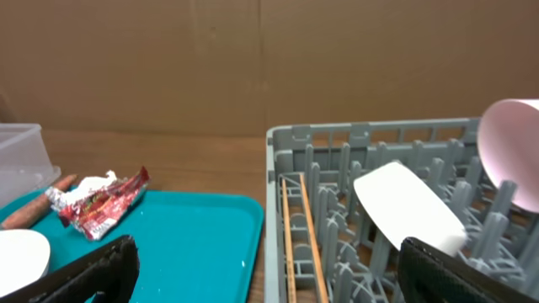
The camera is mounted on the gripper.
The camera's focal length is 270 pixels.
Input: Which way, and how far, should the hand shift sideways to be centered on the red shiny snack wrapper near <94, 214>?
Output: Left 9.7 inches
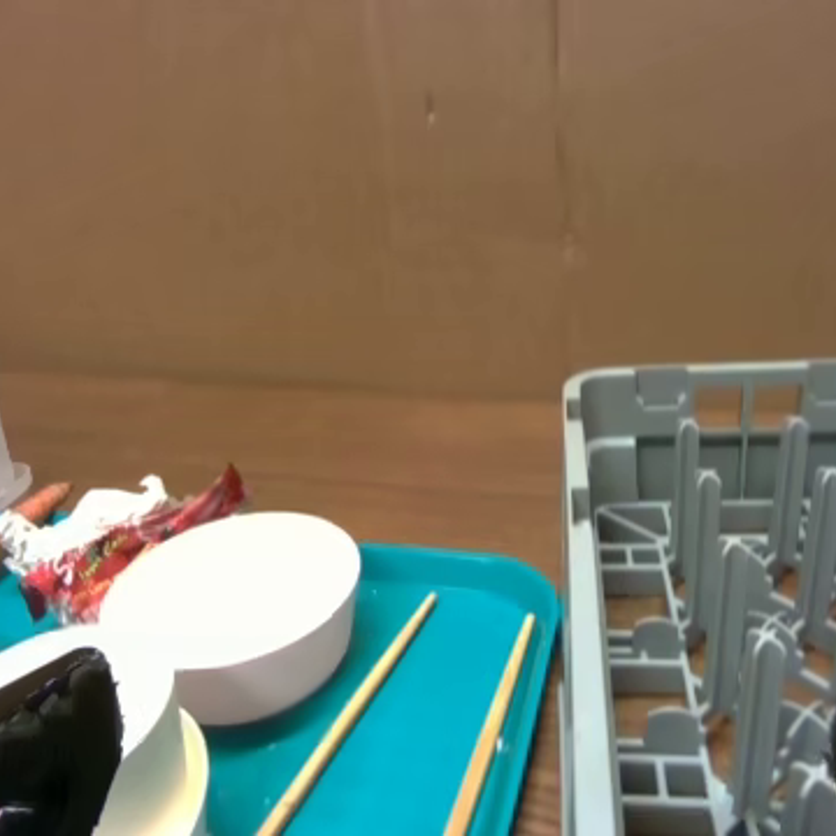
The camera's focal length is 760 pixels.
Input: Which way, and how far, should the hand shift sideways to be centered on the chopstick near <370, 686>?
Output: Left 2.0 inches
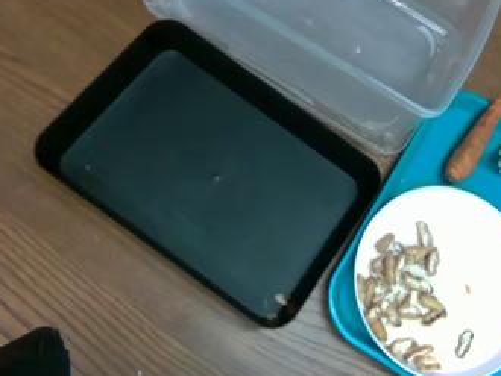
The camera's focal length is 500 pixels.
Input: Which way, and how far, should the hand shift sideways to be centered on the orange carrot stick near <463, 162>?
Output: Right 6.4 inches
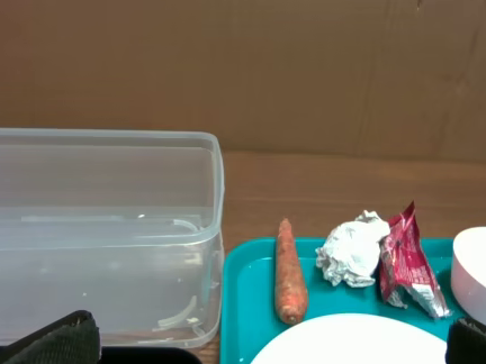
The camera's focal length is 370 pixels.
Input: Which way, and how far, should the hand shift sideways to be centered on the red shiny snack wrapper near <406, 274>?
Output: Right 4.8 inches
